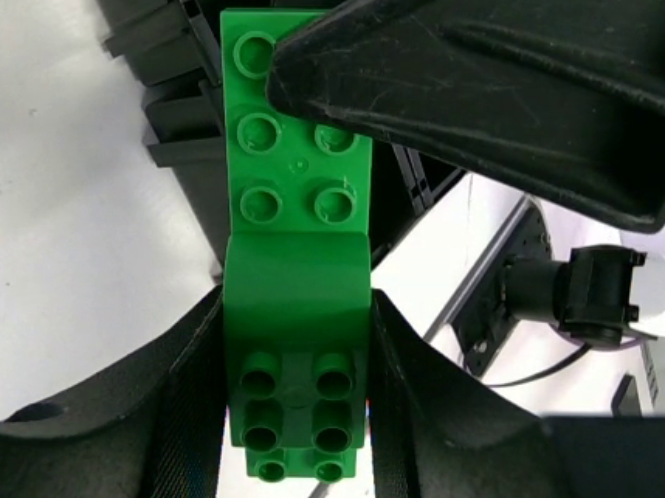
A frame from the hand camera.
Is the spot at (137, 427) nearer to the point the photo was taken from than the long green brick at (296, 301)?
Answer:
yes
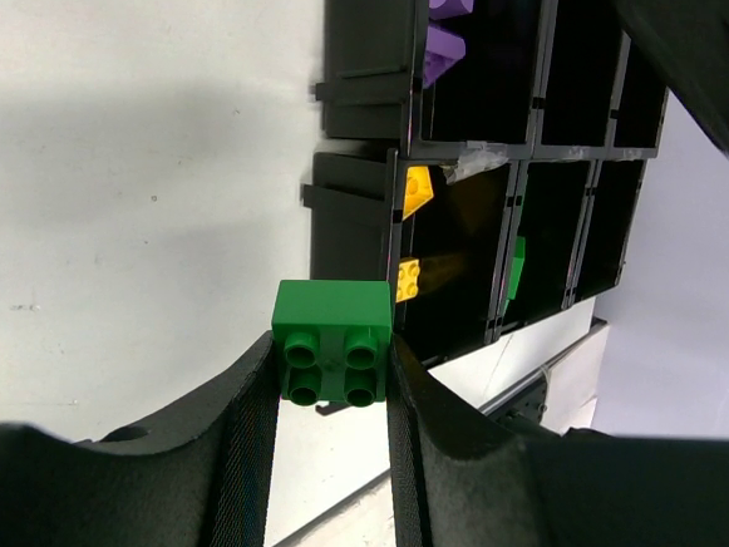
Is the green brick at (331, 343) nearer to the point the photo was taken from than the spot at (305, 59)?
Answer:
yes
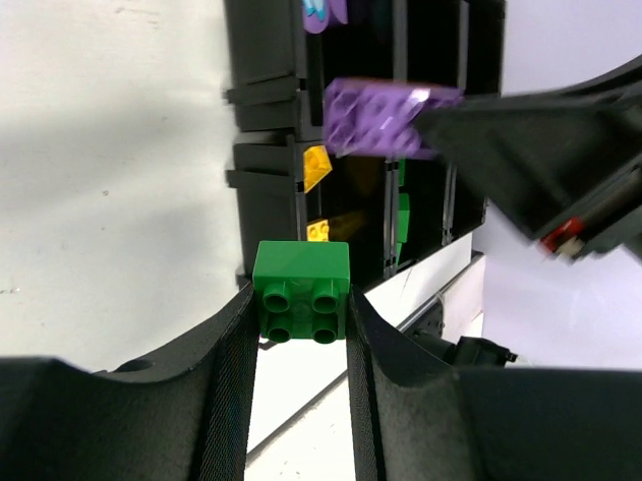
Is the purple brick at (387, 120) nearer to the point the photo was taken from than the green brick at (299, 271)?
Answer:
no
